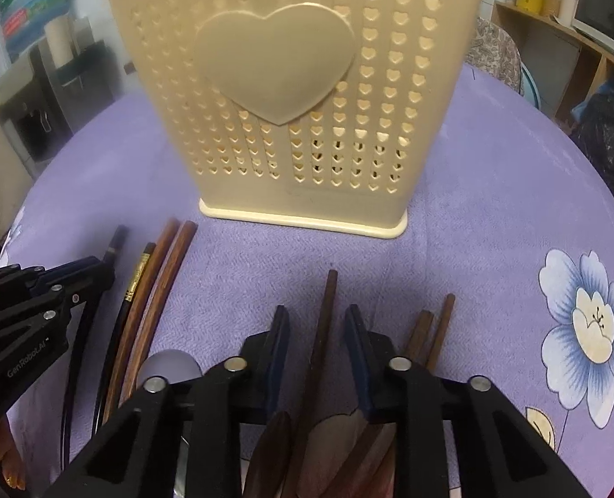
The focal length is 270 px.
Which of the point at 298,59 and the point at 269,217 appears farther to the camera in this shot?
the point at 269,217

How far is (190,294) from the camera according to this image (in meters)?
0.14

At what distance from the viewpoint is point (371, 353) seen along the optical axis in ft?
0.28

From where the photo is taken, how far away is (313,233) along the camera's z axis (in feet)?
0.51

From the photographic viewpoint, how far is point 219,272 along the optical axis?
0.475ft

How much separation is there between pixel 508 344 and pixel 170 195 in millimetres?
239

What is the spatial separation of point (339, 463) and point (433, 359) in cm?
6.5

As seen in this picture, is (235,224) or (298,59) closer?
(298,59)

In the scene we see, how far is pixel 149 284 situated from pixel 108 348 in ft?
0.15

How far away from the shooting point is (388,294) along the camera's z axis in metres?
0.13

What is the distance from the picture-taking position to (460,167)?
0.594 feet

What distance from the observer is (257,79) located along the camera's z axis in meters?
0.08

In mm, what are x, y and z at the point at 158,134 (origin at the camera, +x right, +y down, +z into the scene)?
(-153, -116, 229)

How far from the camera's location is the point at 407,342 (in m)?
0.12

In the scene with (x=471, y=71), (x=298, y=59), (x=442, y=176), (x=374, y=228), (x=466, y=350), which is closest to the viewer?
(x=298, y=59)

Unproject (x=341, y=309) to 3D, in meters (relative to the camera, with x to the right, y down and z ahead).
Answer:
(0.017, 0.030, 0.130)

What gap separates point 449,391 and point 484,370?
6.3cm

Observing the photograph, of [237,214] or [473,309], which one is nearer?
[473,309]

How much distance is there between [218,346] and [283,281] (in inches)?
1.88

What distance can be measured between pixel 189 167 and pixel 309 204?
0.07m

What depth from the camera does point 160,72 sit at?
0.267 feet

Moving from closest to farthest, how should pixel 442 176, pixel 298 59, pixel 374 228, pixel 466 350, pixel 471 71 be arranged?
1. pixel 298 59
2. pixel 466 350
3. pixel 374 228
4. pixel 442 176
5. pixel 471 71

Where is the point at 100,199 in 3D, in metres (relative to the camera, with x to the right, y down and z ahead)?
(-0.185, -0.043, 0.186)
